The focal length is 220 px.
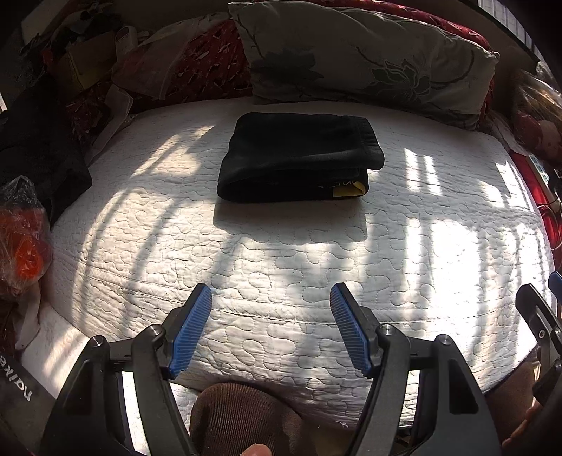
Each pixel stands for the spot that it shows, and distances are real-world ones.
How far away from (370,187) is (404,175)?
0.072m

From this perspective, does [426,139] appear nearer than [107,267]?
No

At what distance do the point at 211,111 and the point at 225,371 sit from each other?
0.525 meters

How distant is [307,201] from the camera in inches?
10.31

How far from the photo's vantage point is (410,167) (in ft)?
0.923

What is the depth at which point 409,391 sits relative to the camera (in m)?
0.153

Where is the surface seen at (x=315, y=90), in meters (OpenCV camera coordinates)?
(0.106, -0.329, 0.425)

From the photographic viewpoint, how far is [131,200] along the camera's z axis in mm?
299

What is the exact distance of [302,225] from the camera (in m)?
0.247

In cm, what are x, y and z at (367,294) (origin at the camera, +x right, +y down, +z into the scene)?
(10.1, 6.6, 20.1)

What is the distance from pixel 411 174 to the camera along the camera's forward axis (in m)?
0.274

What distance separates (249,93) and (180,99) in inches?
8.92

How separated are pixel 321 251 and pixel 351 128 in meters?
0.160

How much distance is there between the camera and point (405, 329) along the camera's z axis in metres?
0.180

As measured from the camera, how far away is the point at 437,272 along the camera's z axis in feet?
0.654

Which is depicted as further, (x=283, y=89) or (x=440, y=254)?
(x=283, y=89)

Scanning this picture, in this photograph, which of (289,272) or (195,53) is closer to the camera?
(289,272)

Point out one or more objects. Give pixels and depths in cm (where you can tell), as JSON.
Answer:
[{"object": "brown-clad knee", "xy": [246, 417]}, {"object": "orange plastic bag", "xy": [21, 239]}, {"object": "white quilted mattress", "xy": [281, 267], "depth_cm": 22.5}]
